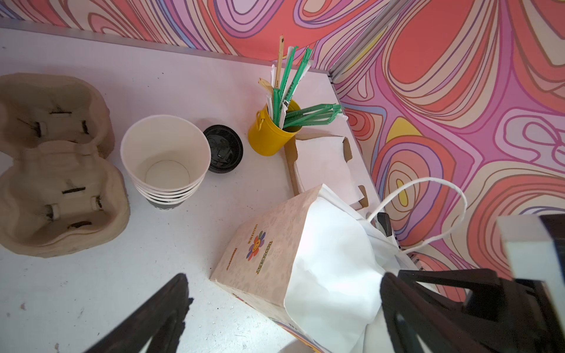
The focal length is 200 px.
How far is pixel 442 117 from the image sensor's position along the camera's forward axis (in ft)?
1.888

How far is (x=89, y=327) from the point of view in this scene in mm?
268

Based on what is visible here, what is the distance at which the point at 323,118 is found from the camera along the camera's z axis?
40.9 centimetres

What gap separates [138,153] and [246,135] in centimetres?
27.6

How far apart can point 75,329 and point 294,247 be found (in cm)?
32.6

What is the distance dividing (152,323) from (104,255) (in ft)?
1.070

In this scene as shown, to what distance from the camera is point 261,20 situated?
527 mm

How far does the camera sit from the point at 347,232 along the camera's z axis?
8.15 inches

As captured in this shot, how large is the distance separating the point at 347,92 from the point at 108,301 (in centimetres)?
88.9

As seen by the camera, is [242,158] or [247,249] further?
[242,158]

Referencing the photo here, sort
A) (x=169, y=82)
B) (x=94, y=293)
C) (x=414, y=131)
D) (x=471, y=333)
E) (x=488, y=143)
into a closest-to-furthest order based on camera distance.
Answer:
(x=471, y=333)
(x=94, y=293)
(x=169, y=82)
(x=488, y=143)
(x=414, y=131)

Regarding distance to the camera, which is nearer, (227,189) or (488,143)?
(227,189)

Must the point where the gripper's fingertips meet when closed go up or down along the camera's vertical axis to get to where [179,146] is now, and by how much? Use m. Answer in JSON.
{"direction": "up", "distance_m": 0.088}

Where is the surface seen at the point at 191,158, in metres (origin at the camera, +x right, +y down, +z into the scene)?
(-0.138, -0.021, 0.296)

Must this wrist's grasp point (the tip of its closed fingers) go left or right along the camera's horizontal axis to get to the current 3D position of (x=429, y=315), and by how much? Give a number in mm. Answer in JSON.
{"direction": "right", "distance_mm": 50}

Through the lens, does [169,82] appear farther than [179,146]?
Yes

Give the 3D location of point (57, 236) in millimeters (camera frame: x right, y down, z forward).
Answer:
(-256, 66, 223)

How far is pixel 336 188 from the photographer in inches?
21.59

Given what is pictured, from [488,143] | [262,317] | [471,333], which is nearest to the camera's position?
[471,333]

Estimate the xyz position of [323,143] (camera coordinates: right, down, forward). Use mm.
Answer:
(115, -83, 572)

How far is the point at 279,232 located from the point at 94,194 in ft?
0.868

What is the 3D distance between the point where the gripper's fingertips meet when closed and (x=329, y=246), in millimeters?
107

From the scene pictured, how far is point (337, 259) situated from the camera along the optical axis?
191 millimetres

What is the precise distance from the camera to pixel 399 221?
73.3 cm

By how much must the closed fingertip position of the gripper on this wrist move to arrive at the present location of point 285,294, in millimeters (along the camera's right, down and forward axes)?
(1, 38, 59)

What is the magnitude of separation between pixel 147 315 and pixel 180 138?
23.8 centimetres

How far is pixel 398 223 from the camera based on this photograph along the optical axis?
73.6cm
